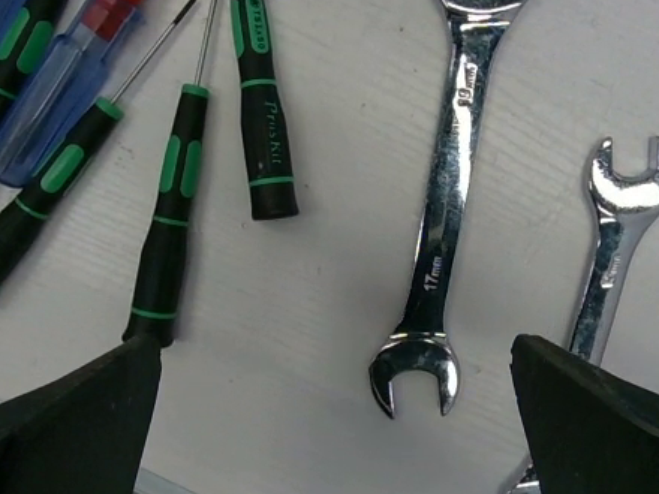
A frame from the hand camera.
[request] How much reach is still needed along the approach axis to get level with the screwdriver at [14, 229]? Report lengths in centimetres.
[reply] About 7.3 centimetres
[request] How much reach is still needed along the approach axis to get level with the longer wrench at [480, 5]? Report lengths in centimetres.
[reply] About 12.1 centimetres
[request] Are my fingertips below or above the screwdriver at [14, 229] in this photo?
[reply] Below
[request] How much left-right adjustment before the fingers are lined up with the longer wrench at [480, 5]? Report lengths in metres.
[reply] Right: 0.052 metres
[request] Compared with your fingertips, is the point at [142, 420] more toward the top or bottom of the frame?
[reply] Bottom
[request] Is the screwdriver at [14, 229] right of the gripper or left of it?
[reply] Left
